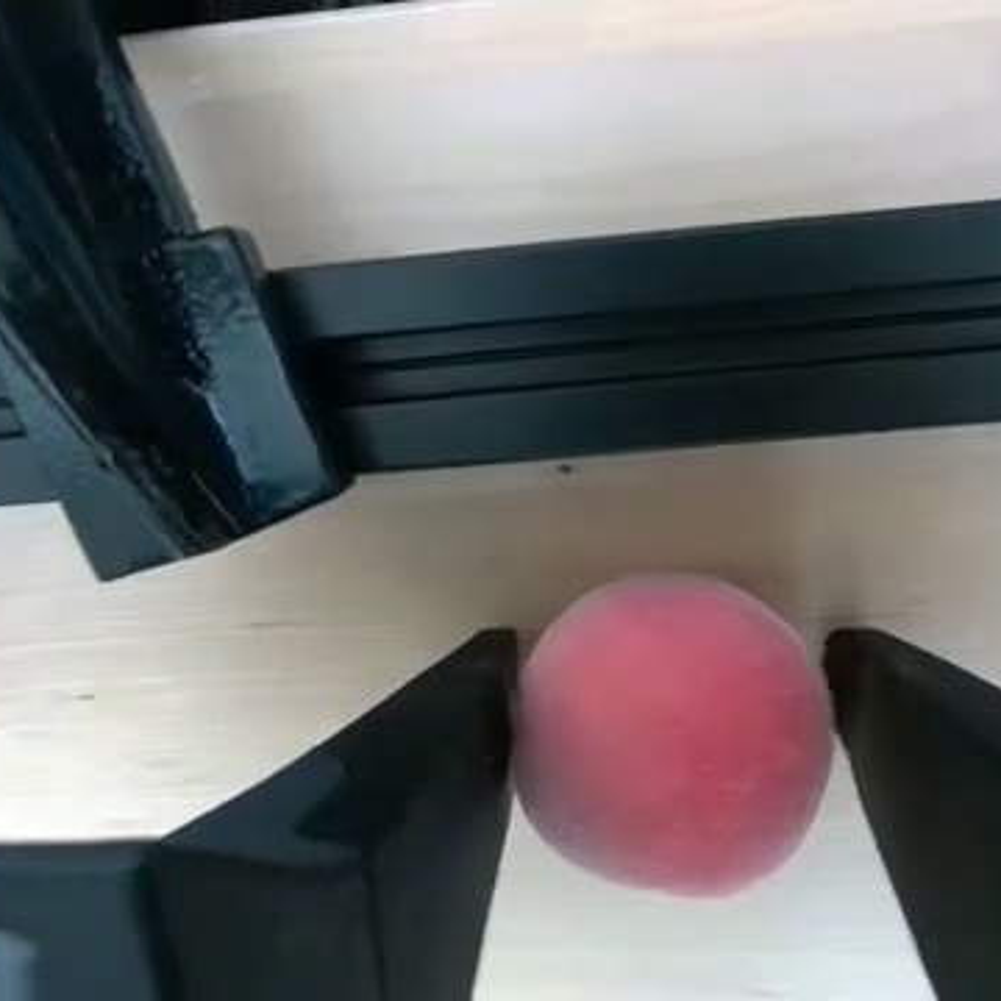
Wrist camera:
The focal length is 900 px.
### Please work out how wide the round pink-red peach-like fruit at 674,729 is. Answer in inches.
1.3

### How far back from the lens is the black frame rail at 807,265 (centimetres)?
9.0

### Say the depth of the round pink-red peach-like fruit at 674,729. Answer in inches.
3.4

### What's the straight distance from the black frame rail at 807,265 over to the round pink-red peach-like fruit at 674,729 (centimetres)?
4.8

